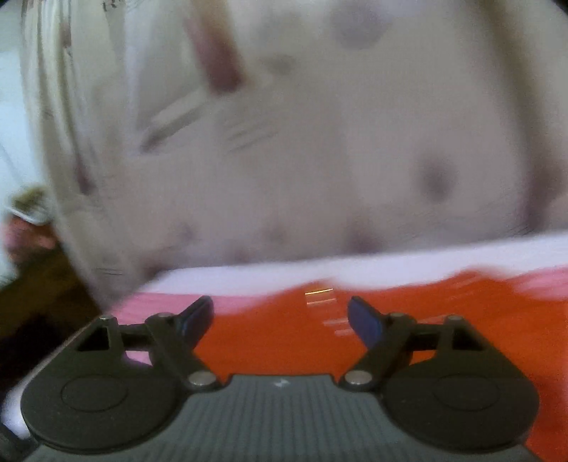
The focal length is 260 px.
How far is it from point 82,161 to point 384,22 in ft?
2.468

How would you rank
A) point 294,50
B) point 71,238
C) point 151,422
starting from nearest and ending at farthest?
point 151,422, point 294,50, point 71,238

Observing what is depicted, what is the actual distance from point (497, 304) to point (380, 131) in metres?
0.256

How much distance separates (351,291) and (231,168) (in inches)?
11.20

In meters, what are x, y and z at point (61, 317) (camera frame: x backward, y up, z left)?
(-0.714, -0.302, 0.850)

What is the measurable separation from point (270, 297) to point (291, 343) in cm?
11.5

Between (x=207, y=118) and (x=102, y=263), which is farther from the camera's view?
(x=102, y=263)

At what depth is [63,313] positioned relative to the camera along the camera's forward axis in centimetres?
72.4

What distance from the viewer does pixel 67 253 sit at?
76.7 centimetres

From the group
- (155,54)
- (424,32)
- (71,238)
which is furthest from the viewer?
(71,238)

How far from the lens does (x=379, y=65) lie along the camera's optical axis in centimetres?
27.1

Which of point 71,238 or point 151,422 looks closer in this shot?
point 151,422

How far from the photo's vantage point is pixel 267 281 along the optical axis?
1.472ft

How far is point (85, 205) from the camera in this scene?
626 millimetres

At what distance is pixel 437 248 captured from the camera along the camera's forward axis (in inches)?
13.77

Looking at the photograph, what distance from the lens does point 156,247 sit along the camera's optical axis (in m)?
0.640

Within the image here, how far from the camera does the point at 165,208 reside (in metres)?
0.578

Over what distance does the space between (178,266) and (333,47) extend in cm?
61.2

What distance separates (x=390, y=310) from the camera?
0.905ft

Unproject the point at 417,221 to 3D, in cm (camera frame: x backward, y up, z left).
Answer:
(-34.9, 2.4, -19.4)

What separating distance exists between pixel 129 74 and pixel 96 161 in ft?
0.750

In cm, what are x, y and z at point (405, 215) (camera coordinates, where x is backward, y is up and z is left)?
(-35.4, 3.4, -17.6)

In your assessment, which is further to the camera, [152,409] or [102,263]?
[102,263]
